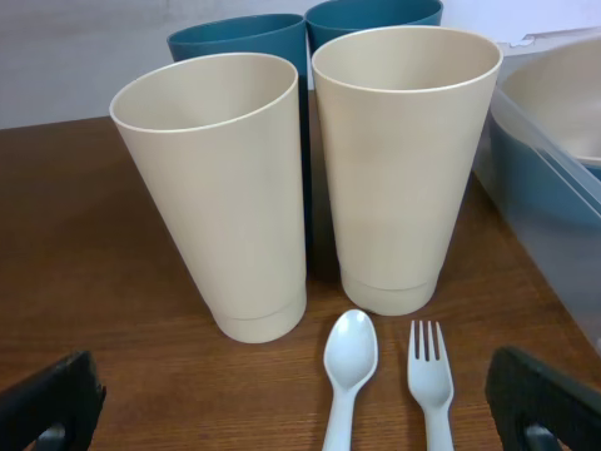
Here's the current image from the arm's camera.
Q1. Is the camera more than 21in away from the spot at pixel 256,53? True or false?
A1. false

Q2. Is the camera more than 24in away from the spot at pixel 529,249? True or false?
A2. false

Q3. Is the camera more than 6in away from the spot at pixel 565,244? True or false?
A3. true

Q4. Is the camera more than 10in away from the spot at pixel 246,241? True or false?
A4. false

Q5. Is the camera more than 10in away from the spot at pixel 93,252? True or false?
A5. true

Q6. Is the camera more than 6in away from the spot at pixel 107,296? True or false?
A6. true

